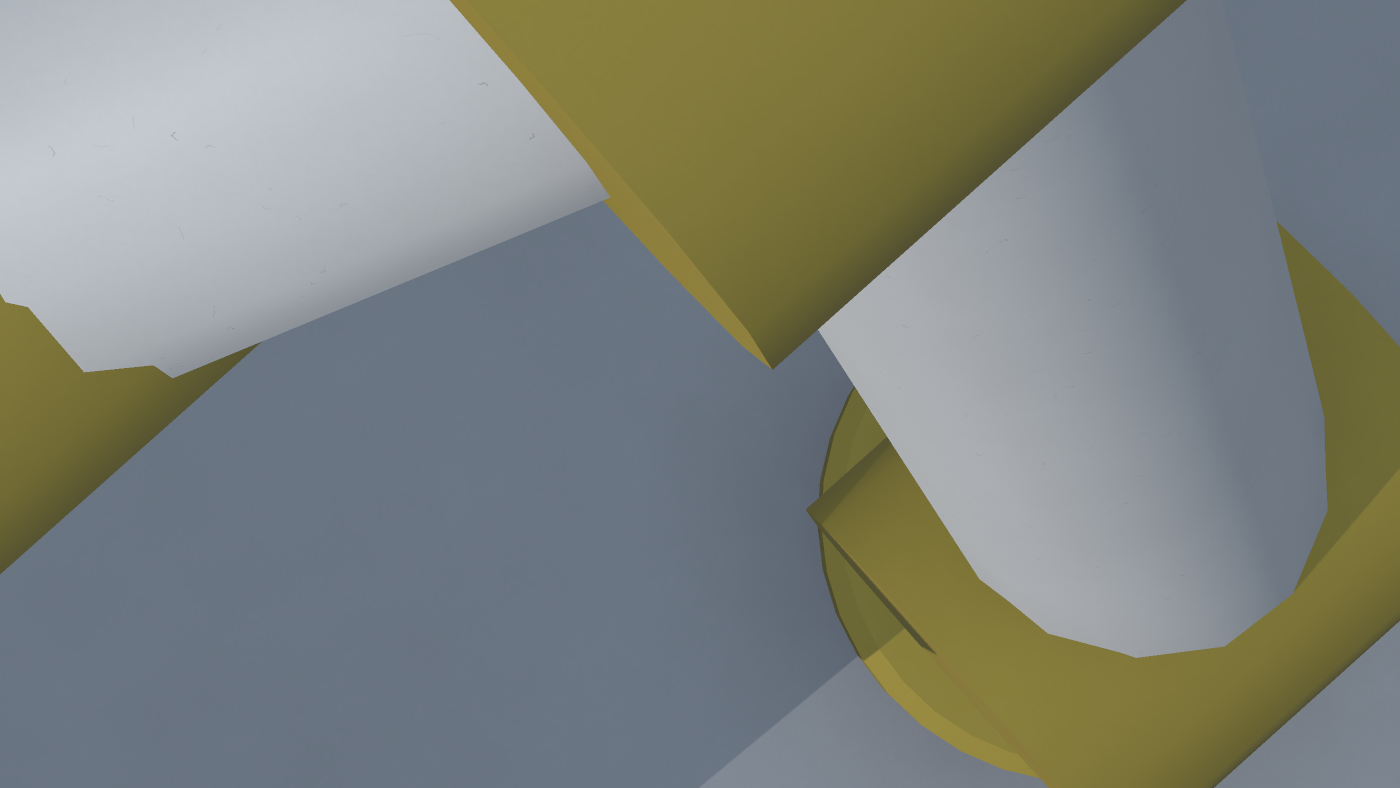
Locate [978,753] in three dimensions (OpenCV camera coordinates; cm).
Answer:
(5.9, 7.6, 85.7)

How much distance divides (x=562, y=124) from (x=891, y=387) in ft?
0.496

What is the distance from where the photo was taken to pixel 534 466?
35.08 inches

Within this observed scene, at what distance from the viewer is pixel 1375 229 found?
89.3cm

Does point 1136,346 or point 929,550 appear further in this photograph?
point 929,550

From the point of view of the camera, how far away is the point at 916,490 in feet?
2.302

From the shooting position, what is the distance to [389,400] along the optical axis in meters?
0.891

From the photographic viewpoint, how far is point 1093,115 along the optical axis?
0.450 meters

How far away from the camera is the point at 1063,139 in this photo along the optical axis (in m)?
0.450

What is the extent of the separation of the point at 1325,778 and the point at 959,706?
9.1 centimetres

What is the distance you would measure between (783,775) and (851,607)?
0.052 meters

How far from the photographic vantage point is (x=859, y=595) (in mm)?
855

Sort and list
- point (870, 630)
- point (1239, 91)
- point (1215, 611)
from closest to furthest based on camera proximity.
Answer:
point (1239, 91) → point (1215, 611) → point (870, 630)

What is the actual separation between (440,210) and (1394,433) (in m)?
0.303

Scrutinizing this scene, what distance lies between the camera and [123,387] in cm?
44.6

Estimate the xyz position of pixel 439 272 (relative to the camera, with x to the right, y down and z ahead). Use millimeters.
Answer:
(-57, -27, 892)

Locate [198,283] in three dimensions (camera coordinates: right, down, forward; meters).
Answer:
(-0.053, -0.012, 0.430)

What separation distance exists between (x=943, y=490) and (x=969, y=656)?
83 millimetres

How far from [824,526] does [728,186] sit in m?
0.329

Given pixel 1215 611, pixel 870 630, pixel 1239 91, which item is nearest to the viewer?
pixel 1239 91

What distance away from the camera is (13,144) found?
42.1 cm

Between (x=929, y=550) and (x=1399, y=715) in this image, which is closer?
(x=929, y=550)

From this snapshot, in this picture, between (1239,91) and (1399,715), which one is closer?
(1239,91)
